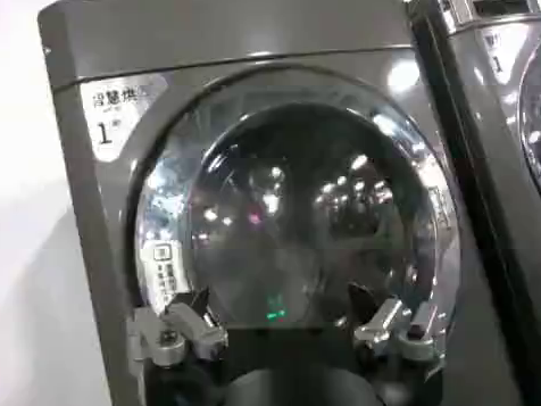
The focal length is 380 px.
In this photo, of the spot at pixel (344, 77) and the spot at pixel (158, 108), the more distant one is the spot at pixel (344, 77).
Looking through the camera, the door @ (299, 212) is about 25.6 in away.
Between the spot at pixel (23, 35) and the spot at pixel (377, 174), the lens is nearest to the spot at pixel (377, 174).
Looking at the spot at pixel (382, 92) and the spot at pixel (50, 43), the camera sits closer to the spot at pixel (50, 43).
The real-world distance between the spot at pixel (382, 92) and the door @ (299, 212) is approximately 10.9 in.
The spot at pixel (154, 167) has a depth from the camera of 21.8 in.
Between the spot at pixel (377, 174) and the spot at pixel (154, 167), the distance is 15.1 in.
